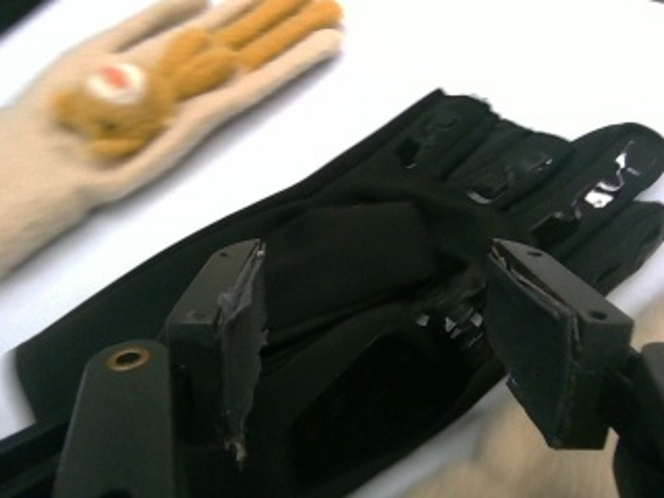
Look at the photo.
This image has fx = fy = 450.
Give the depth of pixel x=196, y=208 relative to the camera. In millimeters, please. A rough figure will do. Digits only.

174

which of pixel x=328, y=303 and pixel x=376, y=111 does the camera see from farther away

pixel x=376, y=111

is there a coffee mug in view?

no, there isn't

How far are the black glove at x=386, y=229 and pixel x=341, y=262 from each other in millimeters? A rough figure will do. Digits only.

17

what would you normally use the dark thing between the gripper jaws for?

covering and protecting a hand

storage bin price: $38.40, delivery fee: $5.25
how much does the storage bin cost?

the storage bin costs $38.40.

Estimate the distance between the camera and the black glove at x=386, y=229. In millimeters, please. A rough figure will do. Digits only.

129

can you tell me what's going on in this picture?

a gripper with two worn dark jaws is over a black glove on a white surface, with a blurry beige glove with a brown teddy-like figure on it behind.

